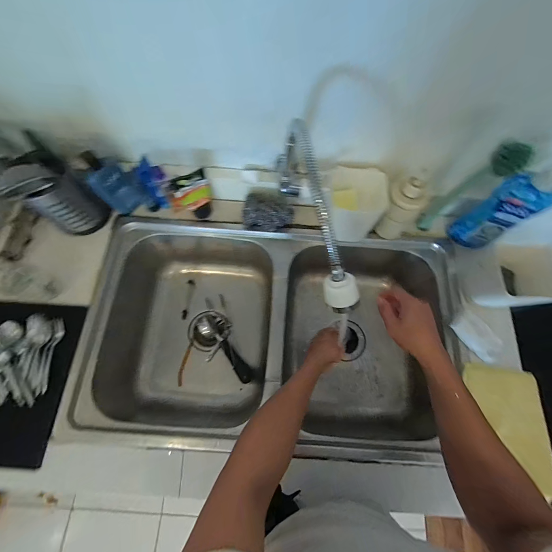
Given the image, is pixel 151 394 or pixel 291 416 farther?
pixel 151 394

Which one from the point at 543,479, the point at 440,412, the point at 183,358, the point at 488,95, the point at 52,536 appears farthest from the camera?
the point at 52,536

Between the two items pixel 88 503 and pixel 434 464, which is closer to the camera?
pixel 434 464

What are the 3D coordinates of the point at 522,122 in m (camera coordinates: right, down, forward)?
(0.472, -0.294, 0.496)

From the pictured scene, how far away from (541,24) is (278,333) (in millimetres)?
688

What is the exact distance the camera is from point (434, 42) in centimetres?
59.9

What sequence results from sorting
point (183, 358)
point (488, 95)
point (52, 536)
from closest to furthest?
point (488, 95) → point (183, 358) → point (52, 536)

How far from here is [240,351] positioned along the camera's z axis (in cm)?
71.0

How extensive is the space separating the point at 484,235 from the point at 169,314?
30.90 inches

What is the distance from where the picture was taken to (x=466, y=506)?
0.340 metres

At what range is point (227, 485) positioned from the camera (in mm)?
303

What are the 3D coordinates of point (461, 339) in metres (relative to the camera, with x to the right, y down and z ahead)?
(0.387, 0.133, 0.532)

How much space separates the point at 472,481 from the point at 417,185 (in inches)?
18.57

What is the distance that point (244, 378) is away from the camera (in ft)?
2.224

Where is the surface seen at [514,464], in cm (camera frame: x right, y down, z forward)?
(30.6, 24.2, 32.1)

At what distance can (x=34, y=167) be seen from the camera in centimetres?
46.7

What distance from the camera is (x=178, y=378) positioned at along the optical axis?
2.250ft

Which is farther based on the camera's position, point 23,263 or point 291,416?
point 23,263

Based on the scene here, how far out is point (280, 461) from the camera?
0.348 meters

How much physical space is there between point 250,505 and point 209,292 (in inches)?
21.43

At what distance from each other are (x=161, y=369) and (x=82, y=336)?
20.2cm

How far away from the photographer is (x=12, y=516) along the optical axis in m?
1.124

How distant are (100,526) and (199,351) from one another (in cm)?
125.8
